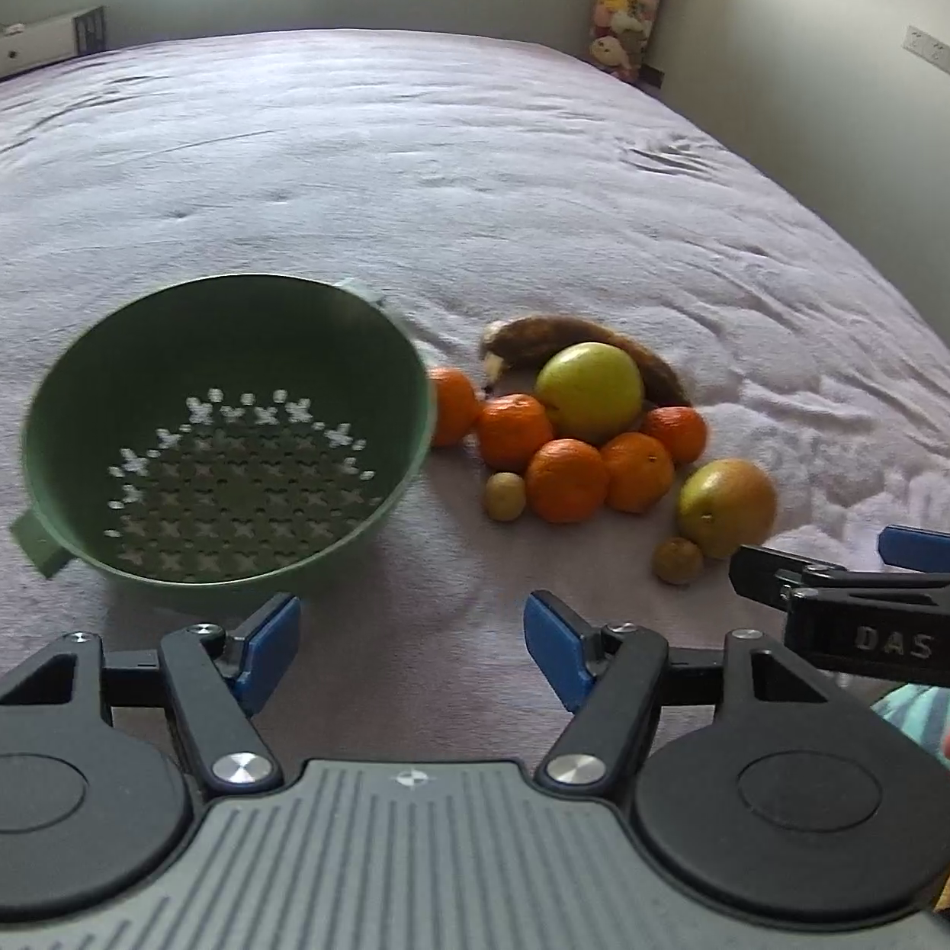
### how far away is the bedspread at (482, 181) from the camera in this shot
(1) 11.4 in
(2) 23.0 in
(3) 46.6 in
2

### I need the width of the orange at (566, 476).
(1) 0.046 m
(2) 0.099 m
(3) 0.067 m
1

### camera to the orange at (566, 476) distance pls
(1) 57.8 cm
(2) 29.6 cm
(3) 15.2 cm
2

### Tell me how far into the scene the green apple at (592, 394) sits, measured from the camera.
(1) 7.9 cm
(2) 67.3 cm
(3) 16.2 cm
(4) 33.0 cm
4

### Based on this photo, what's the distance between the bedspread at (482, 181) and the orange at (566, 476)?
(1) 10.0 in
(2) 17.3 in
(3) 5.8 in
2

